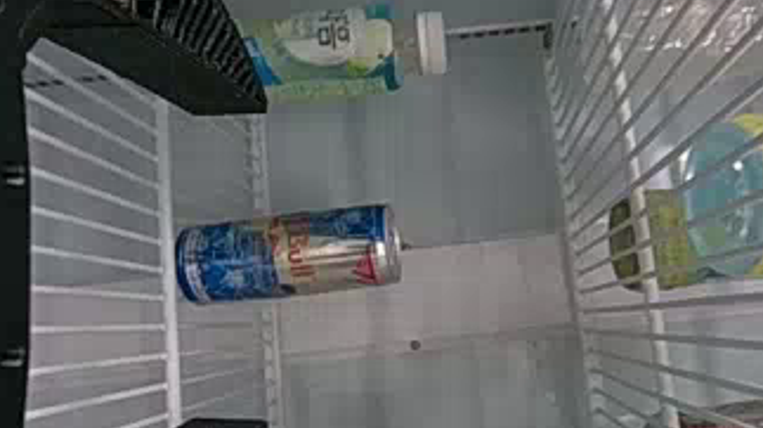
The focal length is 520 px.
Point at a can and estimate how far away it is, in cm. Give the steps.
Position in the image: (312, 251)
Opposite edges: (179, 269), (399, 242)
Span in the image = √((399 − 179)² + (269 − 242)²) = 222 px
Real span ≈ 13.3 cm
Depth = focal length × real span / span in the image = 520 × 13.3 / 222 = 31.2 cm
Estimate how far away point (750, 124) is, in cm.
19.3
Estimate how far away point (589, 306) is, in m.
0.434
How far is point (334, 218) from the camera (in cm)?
31.1
